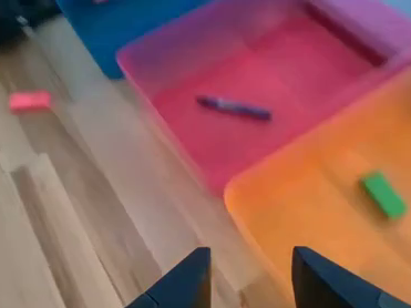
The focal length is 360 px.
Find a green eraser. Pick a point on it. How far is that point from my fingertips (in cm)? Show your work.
Where the fingertips would meet: pixel (256, 261), depth ≈ 10.9 cm
Green eraser: pixel (384, 195), depth ≈ 32.7 cm
Ahead = object depth - fingertip depth = 32.7 - 10.9 = 21.8 cm
Right of the fingertips ≈ 13.8 cm
Down from the fingertips ≈ -2.3 cm
Distance = √(ahead² + right² + down²) = √(21.8² + 13.8² + (-2.3)²) = 25.9 cm
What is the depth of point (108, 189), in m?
0.369
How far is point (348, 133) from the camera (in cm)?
34.0
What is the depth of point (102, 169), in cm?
38.1
